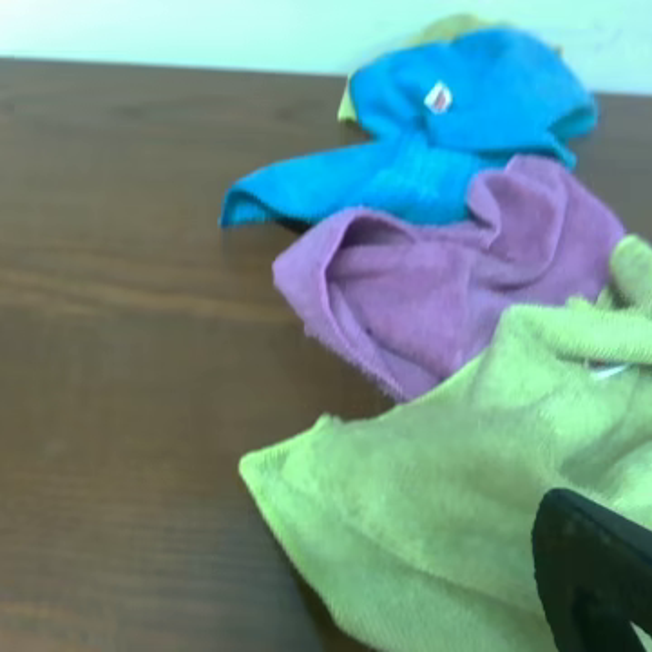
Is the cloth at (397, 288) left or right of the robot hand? right
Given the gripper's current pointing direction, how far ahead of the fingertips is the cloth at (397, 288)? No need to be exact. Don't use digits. twenty centimetres
